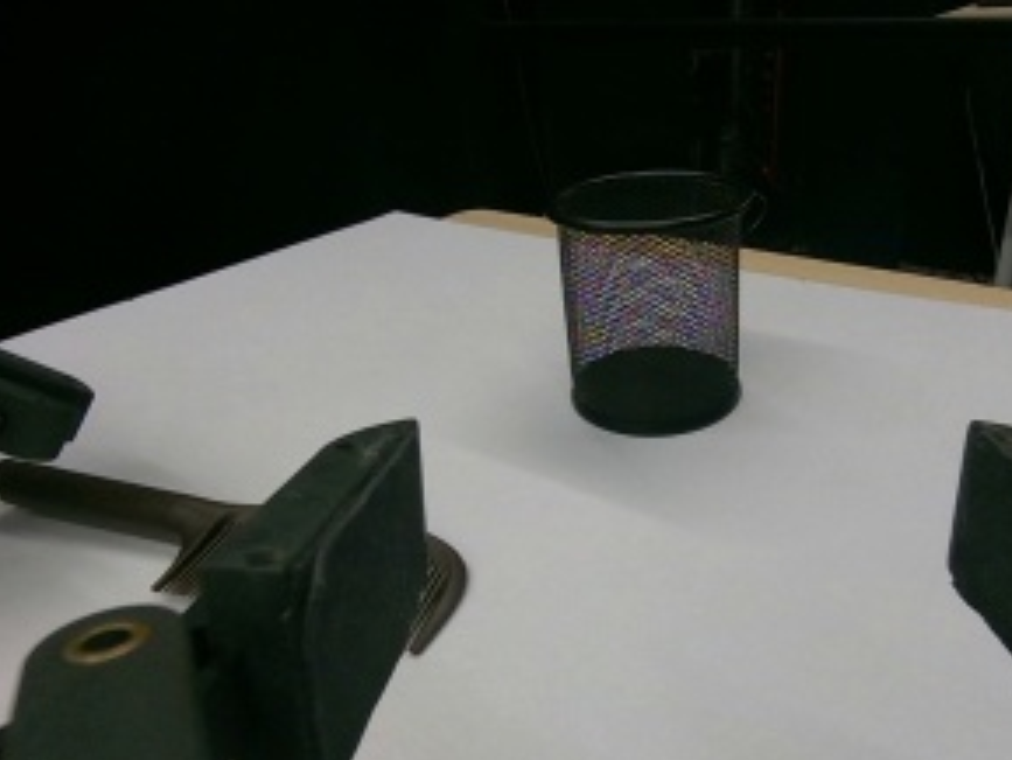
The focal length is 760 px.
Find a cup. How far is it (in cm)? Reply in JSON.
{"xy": [646, 222], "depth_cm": 29.6}
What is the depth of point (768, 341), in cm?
42.1
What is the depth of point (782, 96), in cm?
197.2
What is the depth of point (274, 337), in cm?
46.6
